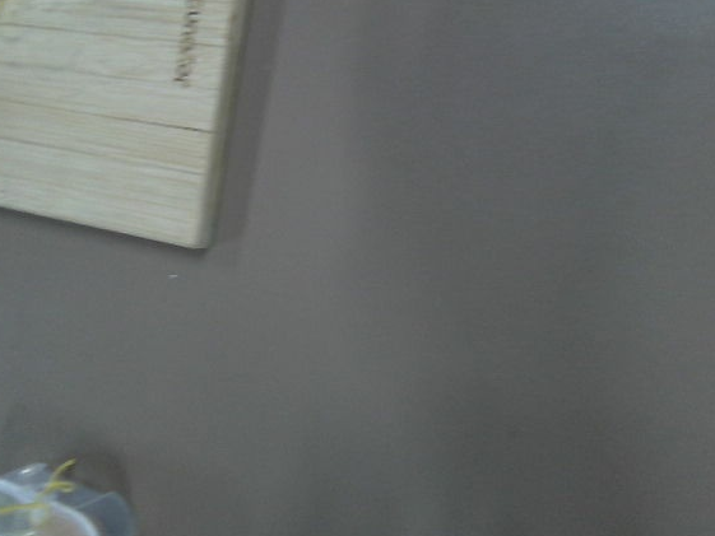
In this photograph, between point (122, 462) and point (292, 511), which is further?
point (122, 462)

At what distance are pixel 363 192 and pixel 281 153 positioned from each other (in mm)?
52

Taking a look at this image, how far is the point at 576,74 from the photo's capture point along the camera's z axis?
10.71 inches

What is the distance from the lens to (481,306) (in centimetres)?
29.5

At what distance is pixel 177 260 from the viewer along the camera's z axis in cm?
34.5

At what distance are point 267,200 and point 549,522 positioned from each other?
220 mm

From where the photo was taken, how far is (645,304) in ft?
0.893

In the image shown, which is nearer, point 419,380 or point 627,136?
point 627,136

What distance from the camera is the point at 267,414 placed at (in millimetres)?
336

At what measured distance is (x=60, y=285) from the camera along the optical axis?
0.373 meters

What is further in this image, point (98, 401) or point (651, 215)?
point (98, 401)

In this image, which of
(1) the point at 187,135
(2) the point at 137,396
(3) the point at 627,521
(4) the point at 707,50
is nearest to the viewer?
(4) the point at 707,50

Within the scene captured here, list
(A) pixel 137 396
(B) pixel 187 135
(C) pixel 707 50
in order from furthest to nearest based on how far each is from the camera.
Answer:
(A) pixel 137 396
(B) pixel 187 135
(C) pixel 707 50

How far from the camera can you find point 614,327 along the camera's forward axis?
277mm

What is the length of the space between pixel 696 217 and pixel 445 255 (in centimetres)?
11.3

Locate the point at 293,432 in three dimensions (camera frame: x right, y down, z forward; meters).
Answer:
(-0.036, 0.092, 0.331)

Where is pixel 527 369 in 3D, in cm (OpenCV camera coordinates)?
(8.3, 5.0, 29.0)

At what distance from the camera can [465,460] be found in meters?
0.303

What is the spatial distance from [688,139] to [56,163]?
0.335m

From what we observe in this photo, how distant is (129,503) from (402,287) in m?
0.224

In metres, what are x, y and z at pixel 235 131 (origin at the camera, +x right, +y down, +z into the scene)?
(-0.068, -0.076, 0.327)

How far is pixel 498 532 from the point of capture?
30.1cm

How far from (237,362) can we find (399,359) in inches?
3.76
